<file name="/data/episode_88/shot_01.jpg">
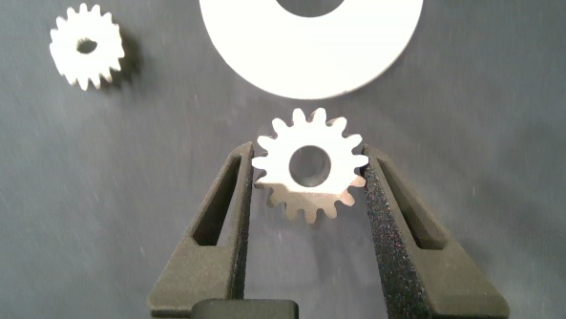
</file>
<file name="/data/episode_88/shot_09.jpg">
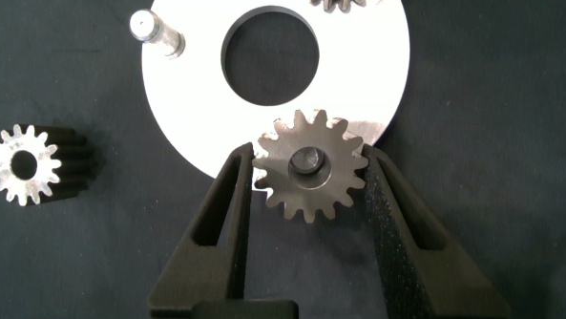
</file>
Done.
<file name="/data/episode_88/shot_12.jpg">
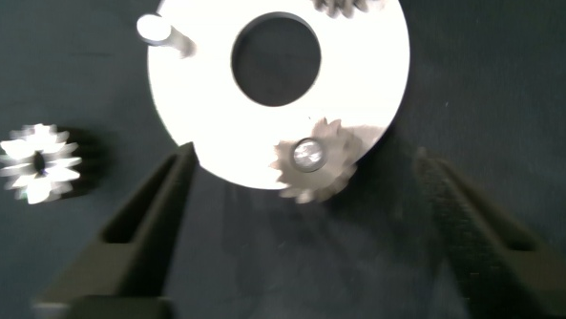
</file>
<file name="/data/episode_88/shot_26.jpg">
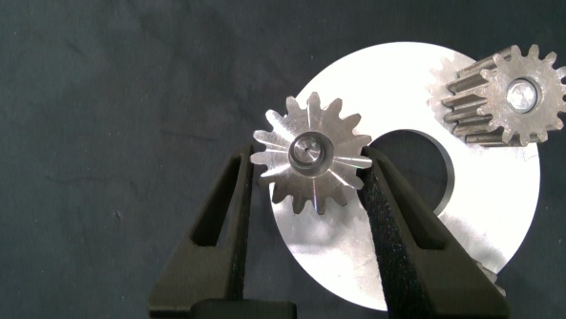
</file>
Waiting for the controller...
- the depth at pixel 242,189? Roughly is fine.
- approx. 0.09 m
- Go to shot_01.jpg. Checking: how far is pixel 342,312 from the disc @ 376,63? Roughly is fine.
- approx. 0.16 m
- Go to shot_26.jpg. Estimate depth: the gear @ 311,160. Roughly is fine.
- approx. 0.11 m
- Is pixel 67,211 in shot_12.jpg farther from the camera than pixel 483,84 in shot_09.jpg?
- yep
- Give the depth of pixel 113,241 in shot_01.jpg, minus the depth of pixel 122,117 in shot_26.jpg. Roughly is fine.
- 0.03 m
